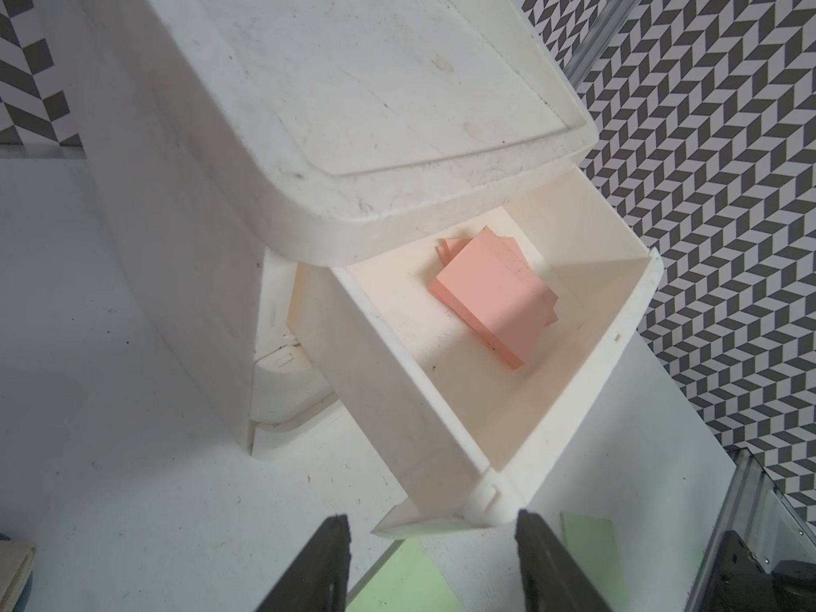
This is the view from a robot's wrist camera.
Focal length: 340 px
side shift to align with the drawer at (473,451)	1.7 cm to the right
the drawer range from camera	11.3 cm
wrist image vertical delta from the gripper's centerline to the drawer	0.4 cm up
